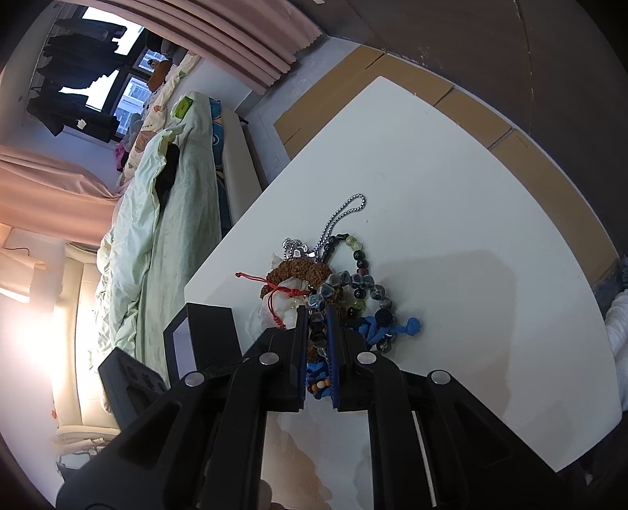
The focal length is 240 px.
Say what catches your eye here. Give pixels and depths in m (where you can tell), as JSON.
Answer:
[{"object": "grey bead bracelet", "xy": [337, 283]}, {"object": "pale green duvet", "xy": [157, 220], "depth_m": 0.660}, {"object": "white table", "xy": [451, 235], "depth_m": 0.139}, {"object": "silver chain", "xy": [340, 213]}]

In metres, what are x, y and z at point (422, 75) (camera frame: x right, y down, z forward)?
(0.405, -0.664, 0.666)

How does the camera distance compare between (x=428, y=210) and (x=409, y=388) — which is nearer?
(x=409, y=388)

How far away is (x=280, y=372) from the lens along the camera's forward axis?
73mm

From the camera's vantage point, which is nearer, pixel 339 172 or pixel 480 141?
pixel 339 172

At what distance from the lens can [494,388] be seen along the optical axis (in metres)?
0.10

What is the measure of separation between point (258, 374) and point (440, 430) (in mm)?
56

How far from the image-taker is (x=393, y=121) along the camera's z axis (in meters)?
0.18

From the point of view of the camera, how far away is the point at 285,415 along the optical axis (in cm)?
19.3

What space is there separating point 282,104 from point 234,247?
128.6cm

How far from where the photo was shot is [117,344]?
718 millimetres

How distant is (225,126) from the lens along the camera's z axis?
1.07 meters

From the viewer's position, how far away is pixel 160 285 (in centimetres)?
52.6

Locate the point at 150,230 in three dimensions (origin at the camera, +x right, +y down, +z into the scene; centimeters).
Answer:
(-52.9, -6.5, 64.7)

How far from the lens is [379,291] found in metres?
0.16

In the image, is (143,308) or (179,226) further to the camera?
(143,308)

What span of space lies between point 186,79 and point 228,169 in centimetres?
101.4

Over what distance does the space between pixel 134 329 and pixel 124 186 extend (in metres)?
1.39
